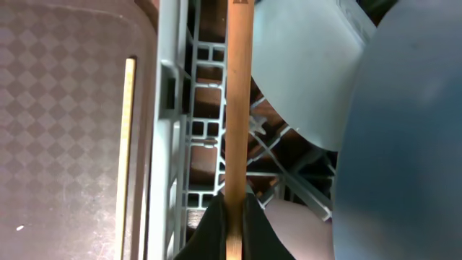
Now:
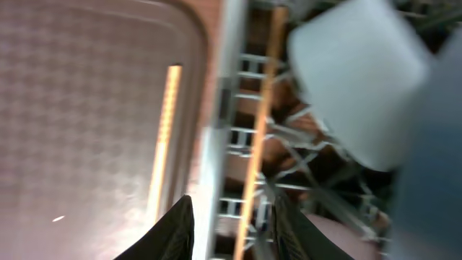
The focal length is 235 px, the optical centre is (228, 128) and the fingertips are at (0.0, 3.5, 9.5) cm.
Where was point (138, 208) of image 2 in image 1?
[104, 210]
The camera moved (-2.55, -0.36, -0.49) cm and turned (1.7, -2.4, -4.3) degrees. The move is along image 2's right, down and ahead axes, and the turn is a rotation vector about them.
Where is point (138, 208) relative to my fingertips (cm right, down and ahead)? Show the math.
Match in image 1: (104, 210)
Lens distortion: small
Without the rotation = (104, 210) rotated by (-1.7, 2.4, 4.3) degrees = (109, 207)
Shift in x = 109 - 138 = -29 px
Pixels from centre = 109 - 228 = -119 px
Depth = (focal length * move right - pixels from centre * move ahead) / shift = (235 * (-2.55) - (-119) * (-0.49)) / (-29) = (-599.25 - 58.31) / (-29) = -657.56 / (-29) = 22.7 cm
Right of the camera = (x - centre x) * depth / focal length = (138 - 228) * 22.7 / 235 = -8.7 cm
Down from the camera = (y - centre y) * depth / focal length = (208 - 128) * 22.7 / 235 = 7.7 cm
From the fingertips = (right, down, depth) - fingertips = (-8.7, 7.7, 22.7) - (0.0, 3.5, 9.5) = (-8.7, 4.2, 13.2) cm
If I closed now, would that point be between the fingertips? no
